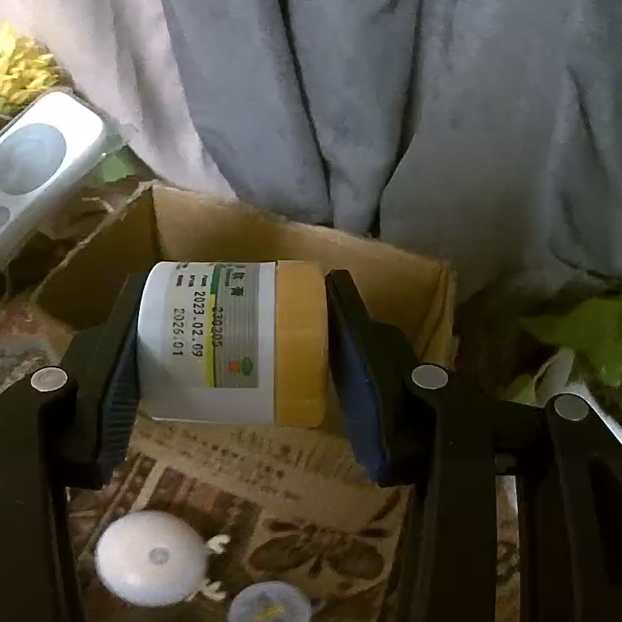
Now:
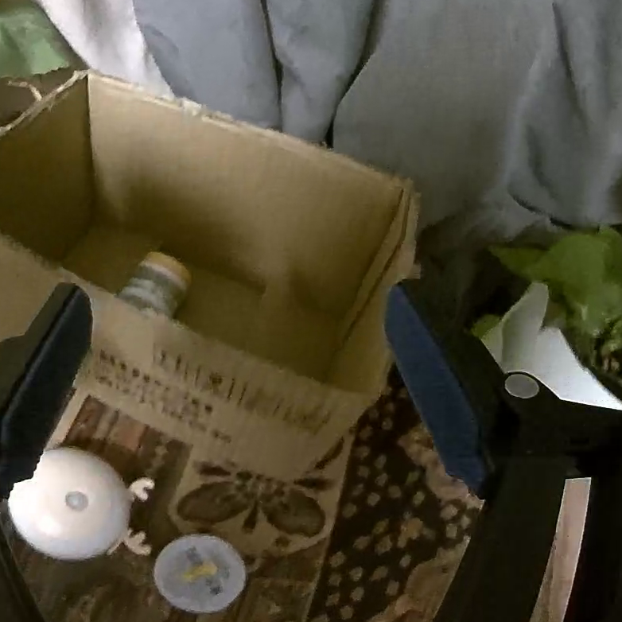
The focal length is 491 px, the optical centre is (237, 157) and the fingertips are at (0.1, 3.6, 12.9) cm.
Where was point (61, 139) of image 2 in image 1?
[134, 244]
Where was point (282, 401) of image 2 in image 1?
[343, 463]
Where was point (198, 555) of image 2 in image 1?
[269, 599]
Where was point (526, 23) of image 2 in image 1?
[543, 107]
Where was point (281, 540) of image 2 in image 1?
[343, 584]
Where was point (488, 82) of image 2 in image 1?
[515, 163]
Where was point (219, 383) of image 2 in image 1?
[288, 452]
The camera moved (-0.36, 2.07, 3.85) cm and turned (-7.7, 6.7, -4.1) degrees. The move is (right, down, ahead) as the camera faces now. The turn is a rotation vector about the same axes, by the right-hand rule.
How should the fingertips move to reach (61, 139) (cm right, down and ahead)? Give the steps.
Same point in image 1: (134, 244)
Lens distortion: too large to triangulate
Depth by eye: about 32.0 cm
Right of the camera: about -12.0 cm
Down from the camera: about -1.2 cm
From the fingertips = (right, down, depth) - fingertips = (-12.0, -1.2, 32.0) - (0.1, 3.6, 12.9) = (-12.1, -4.8, 19.1) cm
Would the fingertips close on that exact spot? no
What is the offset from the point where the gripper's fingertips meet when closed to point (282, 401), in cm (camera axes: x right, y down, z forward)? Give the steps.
Same point in image 1: (343, 463)
Lens distortion: too large to triangulate
Depth by eye: about 18.8 cm
Right of the camera: about 1.9 cm
Down from the camera: about 10.3 cm
From the fingertips = (right, down, depth) - fingertips = (1.9, 10.3, 18.8) - (0.1, 3.6, 12.9) = (1.8, 6.7, 5.9) cm
Would the fingertips close on that exact spot? no
